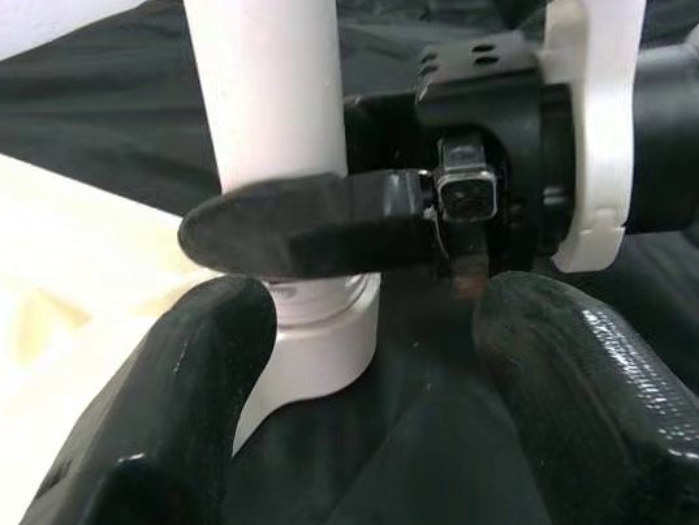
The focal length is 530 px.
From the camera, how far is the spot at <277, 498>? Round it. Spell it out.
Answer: Five inches
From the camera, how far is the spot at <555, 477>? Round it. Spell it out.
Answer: Three inches
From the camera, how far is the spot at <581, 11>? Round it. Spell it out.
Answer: Four inches
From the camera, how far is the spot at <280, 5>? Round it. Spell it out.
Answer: Four inches
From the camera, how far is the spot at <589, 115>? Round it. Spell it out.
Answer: Four inches
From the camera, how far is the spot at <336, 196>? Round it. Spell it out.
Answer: Four inches
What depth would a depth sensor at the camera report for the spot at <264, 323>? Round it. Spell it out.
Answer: Four inches
